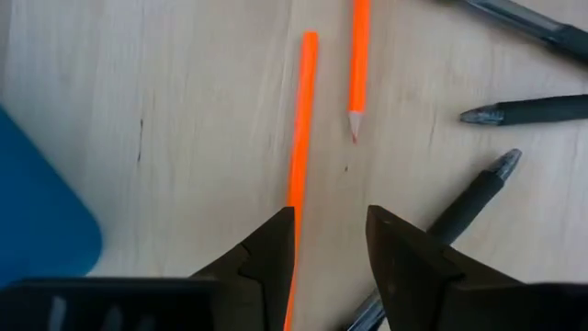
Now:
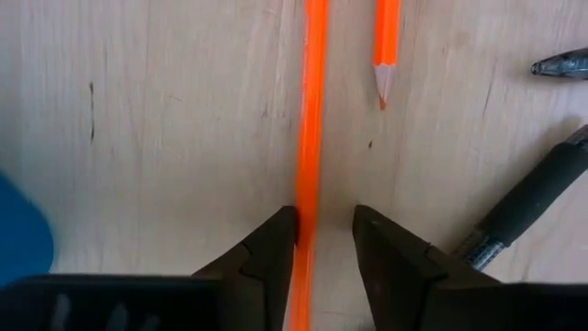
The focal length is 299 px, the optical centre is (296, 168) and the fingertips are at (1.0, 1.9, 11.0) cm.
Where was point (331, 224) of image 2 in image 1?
[314, 233]
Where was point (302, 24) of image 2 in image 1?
[297, 81]
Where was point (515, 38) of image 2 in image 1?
[449, 95]
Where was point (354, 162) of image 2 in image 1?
[333, 181]
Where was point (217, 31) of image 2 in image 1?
[236, 86]
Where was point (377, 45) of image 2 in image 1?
[350, 98]
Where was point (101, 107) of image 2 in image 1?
[147, 137]
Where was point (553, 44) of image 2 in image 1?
[475, 100]
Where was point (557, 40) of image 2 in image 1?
[477, 98]
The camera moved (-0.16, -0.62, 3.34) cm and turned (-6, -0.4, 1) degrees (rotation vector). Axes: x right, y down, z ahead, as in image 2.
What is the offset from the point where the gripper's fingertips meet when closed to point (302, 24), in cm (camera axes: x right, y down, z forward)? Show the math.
Same point in image 1: (297, 81)
Lens distortion: small
Without the rotation = (297, 81) rotated by (6, 0.4, -1) degrees = (297, 46)
Parallax in y = 46 - 24 = 22 px
Pixels from centre = 46 - 168 = -122 px
Depth = (focal length * move down - pixels from centre * move ahead) / parallax = (299 * (-0.62) - (-122) * 3.34) / 22 = (-185.38 - (-407.48)) / 22 = 222.1 / 22 = 10.1 cm
Right of the camera = (x - centre x) * depth / focal length = (302 - 296) * 10.1 / 299 = 0.2 cm
Down from the camera = (y - centre y) * depth / focal length = (24 - 168) * 10.1 / 299 = -4.9 cm
From the fingertips = (right, down, depth) - fingertips = (0.2, -4.9, 10.1) - (1.0, 1.9, 11.0) = (-0.8, -6.8, -0.9) cm
Between the fingers? no
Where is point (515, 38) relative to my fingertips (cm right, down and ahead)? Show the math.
Same point in image 1: (449, 95)
Lens distortion: small
Without the rotation = (449, 95) rotated by (6, 0.4, -1) degrees = (455, 58)
Parallax in x = 455 - 515 = -60 px
Pixels from centre = 455 - 296 = 159 px
Depth = (focal length * move right - pixels from centre * move ahead) / parallax = (299 * (-0.16) - 159 * 3.34) / (-60) = (-47.84 - 531.06) / (-60) = -578.9 / (-60) = 9.6 cm
Right of the camera ≈ 7.2 cm
Down from the camera ≈ -4.3 cm
From the fingertips = (right, down, depth) - fingertips = (7.2, -4.3, 9.6) - (1.0, 1.9, 11.0) = (6.2, -6.2, -1.4) cm
Between the fingers? no
